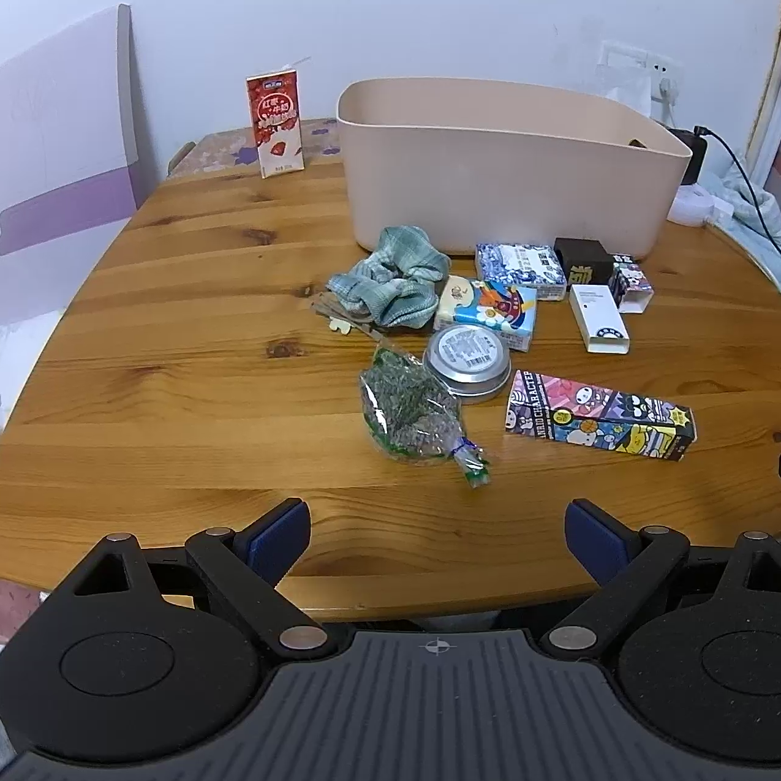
Is the strip of image to the left of the blue-white box at 520,264 narrower than the strip to its right?
A. no
B. yes
A
If the camera pans steadily, which direction, right or left, keeps the black box at 584,264 in view the longest?
A. left
B. right
B
Compared with panning left, does panning the camera right carry more or less chance of the blue-white box at 520,264 blocking the middle of the view?
A. less
B. more
B
